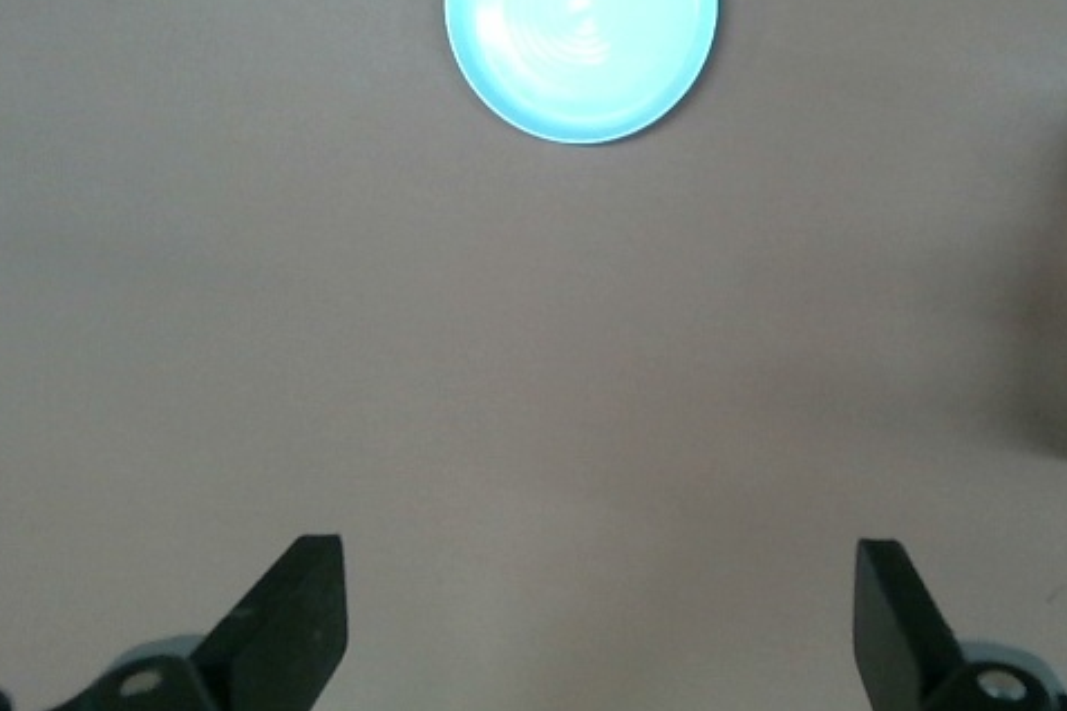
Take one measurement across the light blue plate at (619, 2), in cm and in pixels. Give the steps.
Physical size ≈ 18.6 cm
Endpoints: (446, 2), (716, 2)
Apparent size = 716 − 446 = 270 px
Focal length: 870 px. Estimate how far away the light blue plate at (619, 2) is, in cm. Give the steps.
Depth = focal length × physical size / apparent size = 870 × 18.6 / 270 = 59.9 cm
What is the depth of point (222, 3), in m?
0.618
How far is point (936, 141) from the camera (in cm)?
59.9
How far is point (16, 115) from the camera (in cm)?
64.1
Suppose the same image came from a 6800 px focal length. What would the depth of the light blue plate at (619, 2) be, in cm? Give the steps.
Depth = focal length × physical size / apparent size = 6800 × 18.6 / 270 = 468.4 cm
